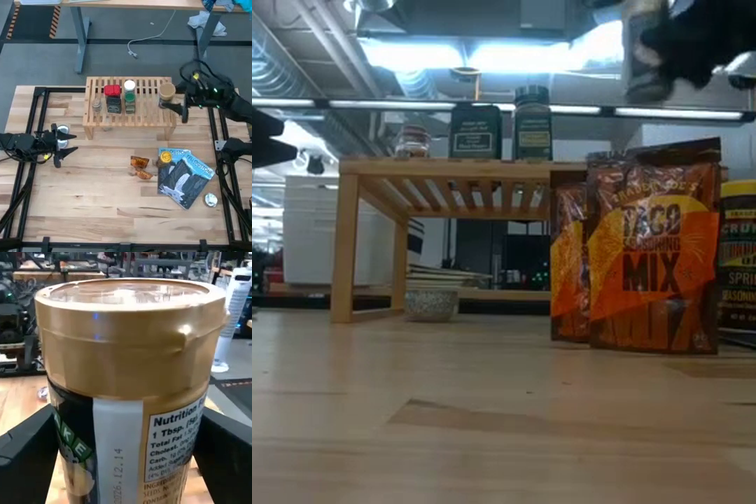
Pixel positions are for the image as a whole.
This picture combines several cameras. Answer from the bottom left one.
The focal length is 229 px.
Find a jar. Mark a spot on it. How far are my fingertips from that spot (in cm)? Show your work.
Where the fingertips would meet: pixel (124, 417), depth ~ 10.9 cm
Jar: pixel (128, 385), depth ~ 6.0 cm
Forward = object depth - fingertip depth = 6.0 - 10.9 = -4.9 cm
Right of the fingertips ~ -0.4 cm
Down from the fingertips ~ -1.7 cm
Straight-line distance = sqrt(forward**2 + right**2 + down**2) = sqrt((-4.9)**2 + (-0.4)**2 + (-1.7)**2) = 5.2 cm
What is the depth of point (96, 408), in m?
0.065
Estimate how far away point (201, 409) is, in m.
0.074
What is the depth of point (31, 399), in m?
0.626
